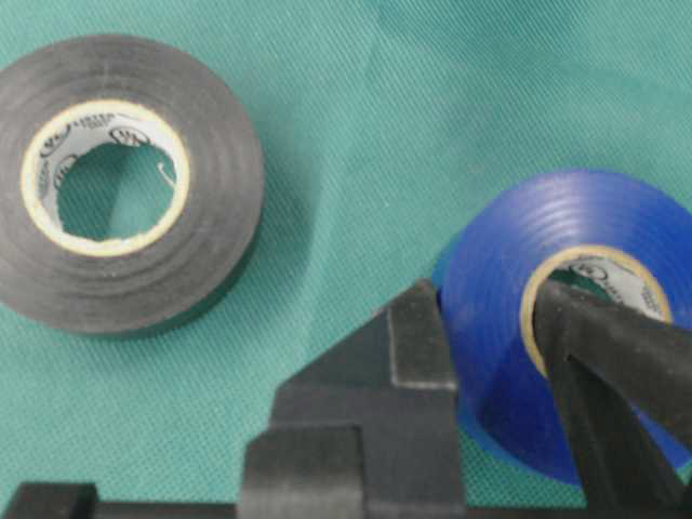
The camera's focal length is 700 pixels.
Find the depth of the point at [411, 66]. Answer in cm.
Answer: Approximately 18.8 cm.
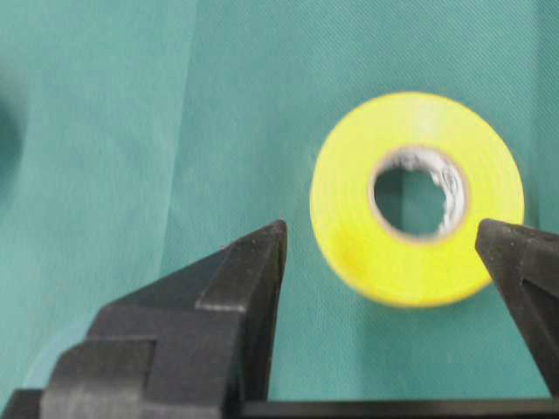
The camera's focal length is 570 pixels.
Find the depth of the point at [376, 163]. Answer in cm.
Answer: Approximately 20.2 cm.
